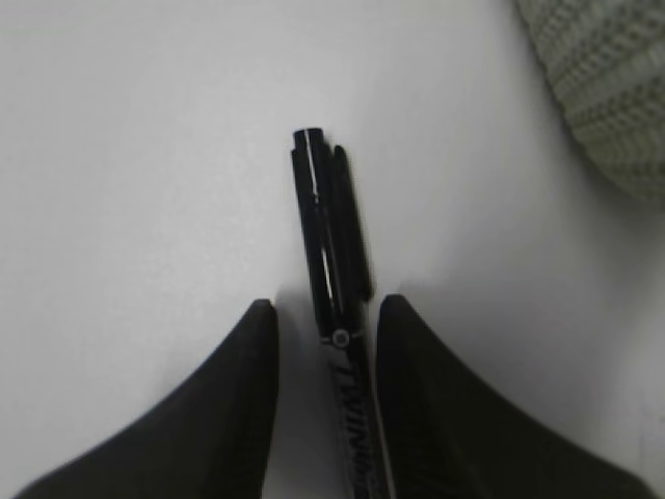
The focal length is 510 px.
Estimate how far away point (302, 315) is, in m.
0.124
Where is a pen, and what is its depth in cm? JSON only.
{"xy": [340, 281], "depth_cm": 11.6}
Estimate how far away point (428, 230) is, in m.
0.125
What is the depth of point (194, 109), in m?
0.125
